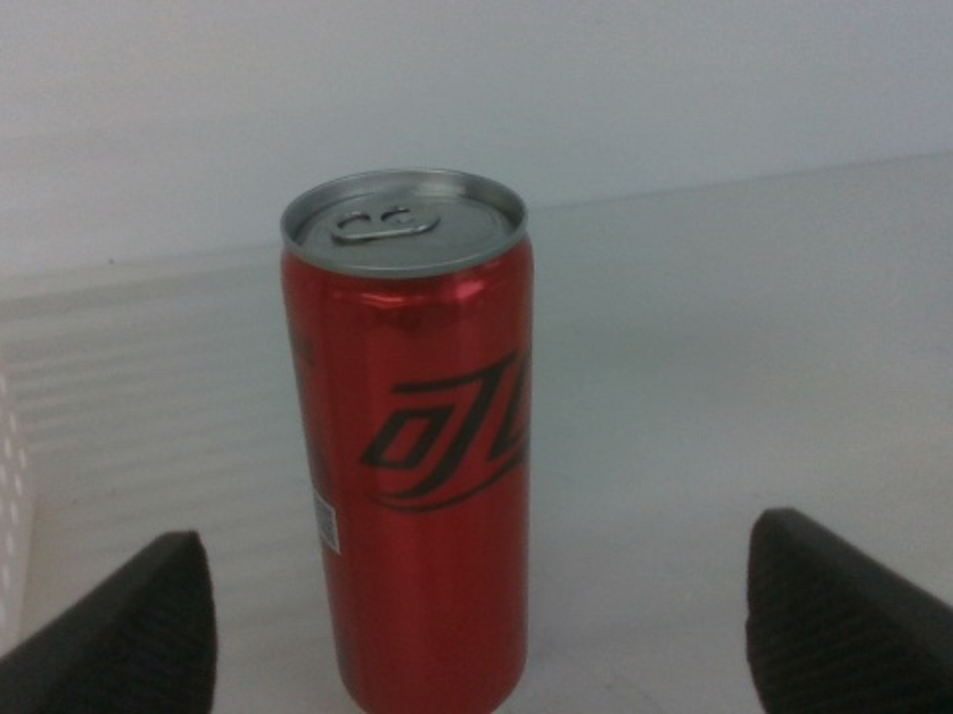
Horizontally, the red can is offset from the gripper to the left.
